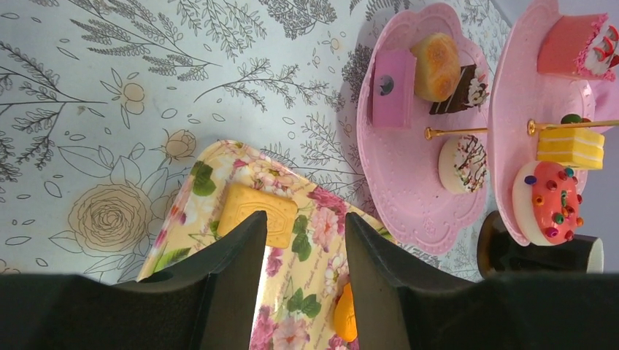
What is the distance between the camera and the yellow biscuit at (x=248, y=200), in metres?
0.210 meters
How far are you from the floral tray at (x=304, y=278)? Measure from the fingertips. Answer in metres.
0.120 meters
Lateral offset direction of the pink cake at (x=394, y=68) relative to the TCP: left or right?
Right
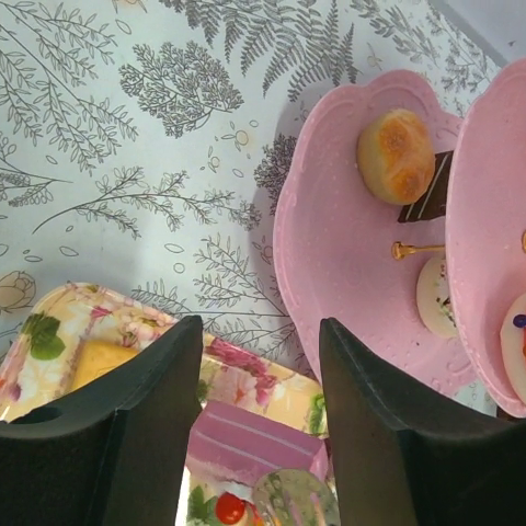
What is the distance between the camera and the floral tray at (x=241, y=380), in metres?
0.279 meters
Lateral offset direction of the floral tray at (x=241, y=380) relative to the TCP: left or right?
Left
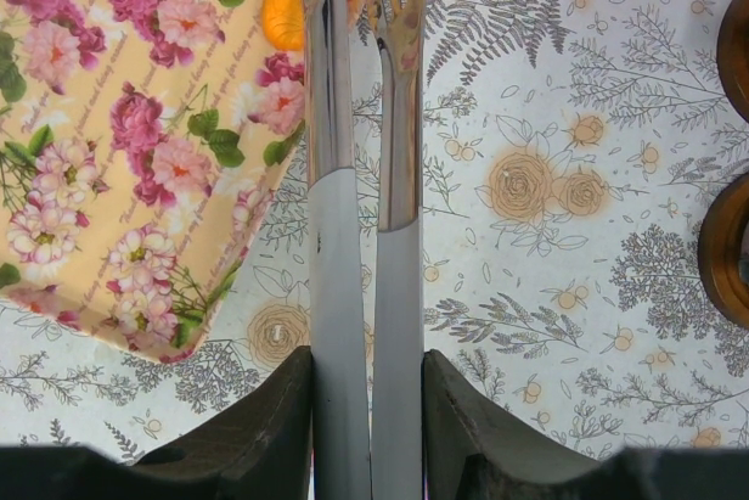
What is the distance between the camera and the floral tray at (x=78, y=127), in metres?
0.289 meters
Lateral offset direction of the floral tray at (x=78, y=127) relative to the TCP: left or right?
Left
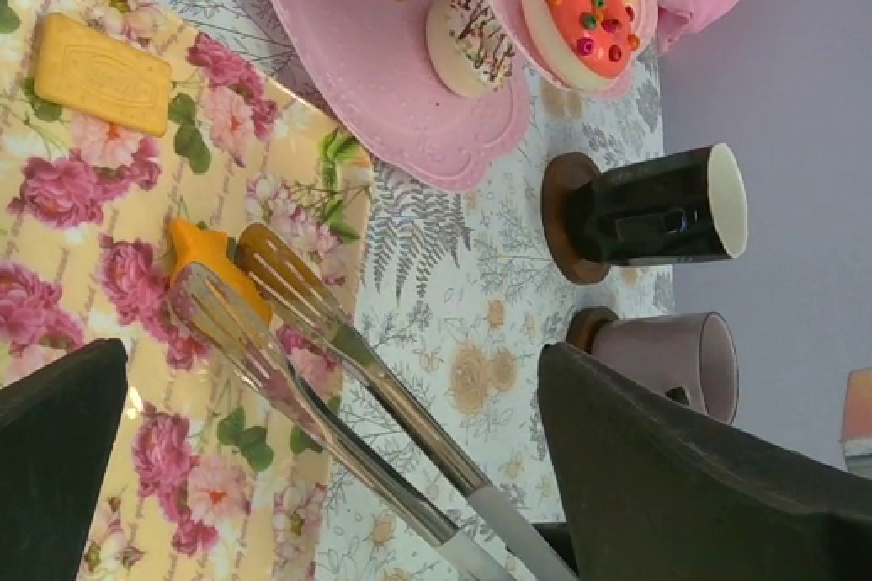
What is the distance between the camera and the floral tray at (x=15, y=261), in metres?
0.263 meters
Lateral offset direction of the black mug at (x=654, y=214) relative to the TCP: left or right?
Right
